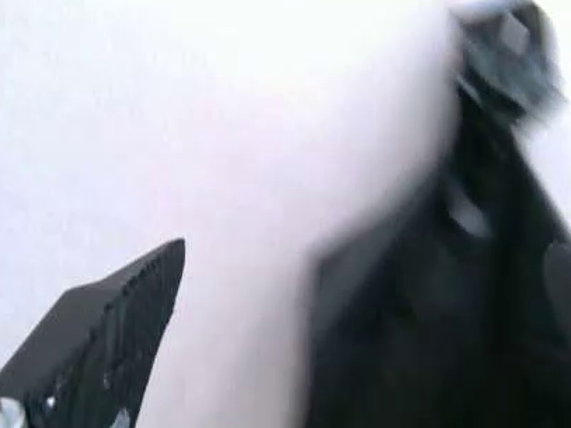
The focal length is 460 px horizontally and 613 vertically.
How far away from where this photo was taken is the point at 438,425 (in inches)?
14.41

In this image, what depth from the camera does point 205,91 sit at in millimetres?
330

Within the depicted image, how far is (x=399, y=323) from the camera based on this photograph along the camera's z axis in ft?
1.11

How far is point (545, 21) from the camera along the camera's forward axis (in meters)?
0.33

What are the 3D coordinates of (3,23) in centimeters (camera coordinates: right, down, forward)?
(-17.9, -9.1, 31.3)

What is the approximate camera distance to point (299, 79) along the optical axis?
338mm

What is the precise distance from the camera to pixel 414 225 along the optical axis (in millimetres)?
336

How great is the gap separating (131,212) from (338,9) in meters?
0.19

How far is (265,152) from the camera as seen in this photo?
1.122 ft

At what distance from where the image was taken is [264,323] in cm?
36.1

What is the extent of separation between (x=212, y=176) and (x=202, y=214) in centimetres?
2.2

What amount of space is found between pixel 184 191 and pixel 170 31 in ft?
0.27

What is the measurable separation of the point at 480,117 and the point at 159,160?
24.2 centimetres

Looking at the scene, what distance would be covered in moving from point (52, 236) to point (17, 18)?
10.8cm

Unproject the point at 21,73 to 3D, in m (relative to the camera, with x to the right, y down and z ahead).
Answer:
(-0.171, -0.068, 0.316)

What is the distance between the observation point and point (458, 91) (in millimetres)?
354

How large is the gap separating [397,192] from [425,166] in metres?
0.03

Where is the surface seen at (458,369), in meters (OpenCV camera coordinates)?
(0.144, 0.097, 0.361)
